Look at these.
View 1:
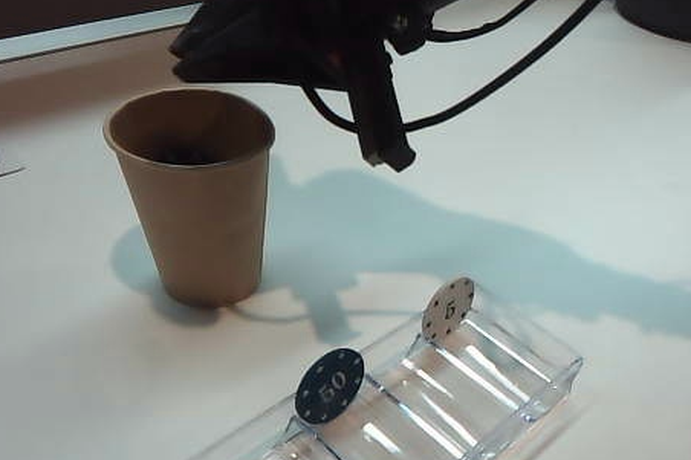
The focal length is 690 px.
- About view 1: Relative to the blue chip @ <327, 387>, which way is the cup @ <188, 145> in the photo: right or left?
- Left.
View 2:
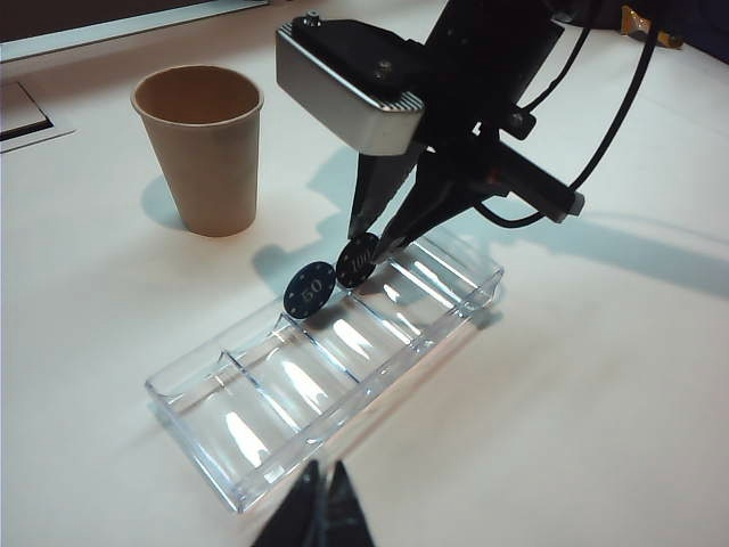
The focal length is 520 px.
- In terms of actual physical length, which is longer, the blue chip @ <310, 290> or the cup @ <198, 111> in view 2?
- The cup.
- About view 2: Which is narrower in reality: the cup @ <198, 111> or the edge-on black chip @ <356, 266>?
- The edge-on black chip.
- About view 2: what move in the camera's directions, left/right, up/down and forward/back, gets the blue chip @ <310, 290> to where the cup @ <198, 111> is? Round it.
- 8 cm to the left, then 12 cm up, then 5 cm forward.
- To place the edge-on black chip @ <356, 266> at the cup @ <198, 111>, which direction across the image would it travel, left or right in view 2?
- Left.
